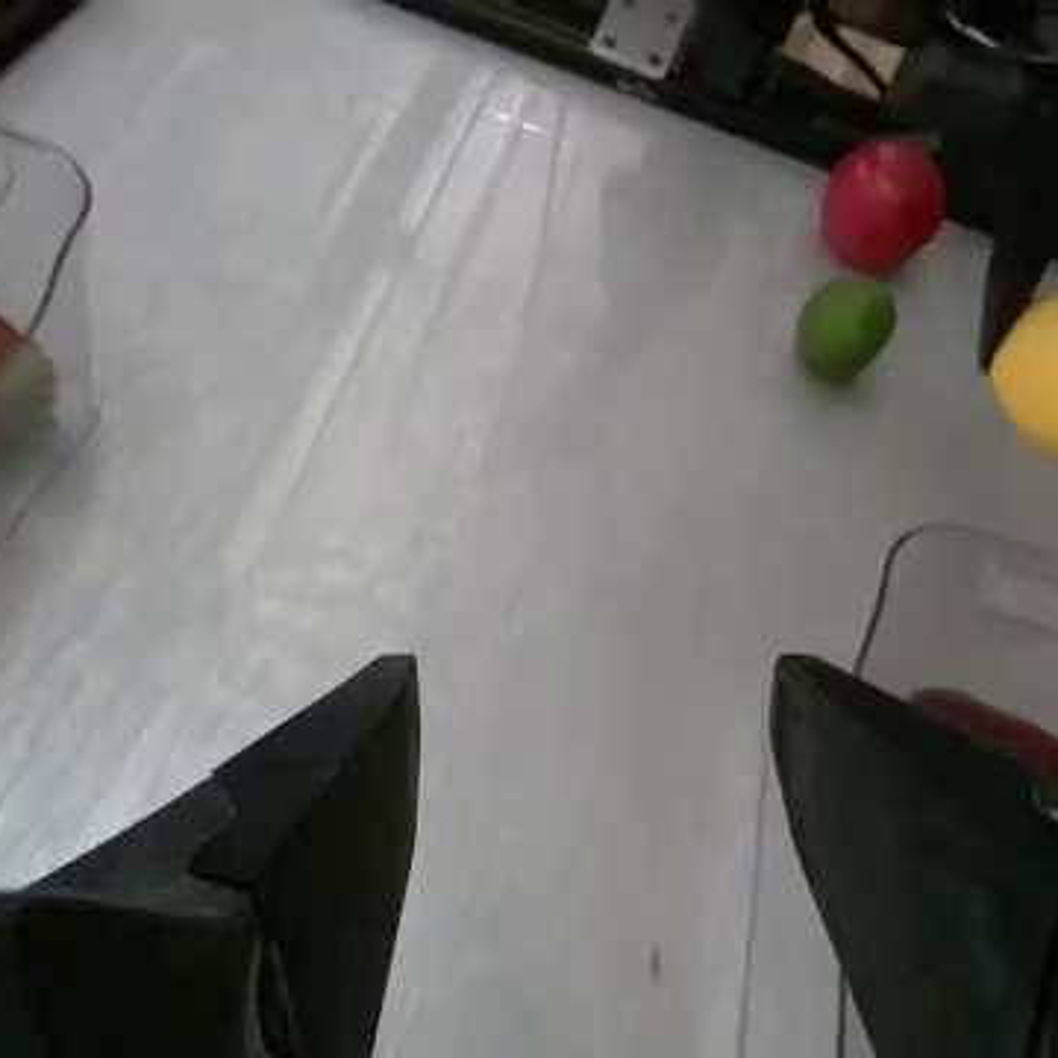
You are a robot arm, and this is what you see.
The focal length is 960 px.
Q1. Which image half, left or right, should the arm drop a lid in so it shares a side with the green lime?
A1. right

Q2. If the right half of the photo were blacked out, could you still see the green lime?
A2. no

